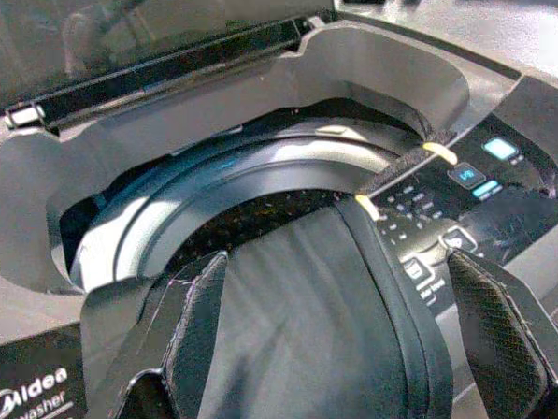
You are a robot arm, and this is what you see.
Q1. Is the point at (402,301) less than 10 centimetres out from the lens?
A1. no

Q2. Does the point at (84,265) appear closer to the camera than the point at (229,181) in this picture?
A2. yes

Q3. What distance separates the point at (153,141) from the camera? Report lengths in cm. Answer in a sentence.
A3. It's about 43.5 centimetres away.

Q4. Quick one: depth of the point at (437,70)? Report lengths in cm. Tell me briefly.
A4. 37.3 centimetres.

Q5. I want to know how far the point at (108,256) is from the camera. Report lengths in cm. Answer in a sentence.
A5. The point at (108,256) sits about 40.8 centimetres away.

Q6. Quick one: depth of the point at (82,286)? Report lengths in cm. Answer in a sentence.
A6. I'd say 36.4 centimetres.

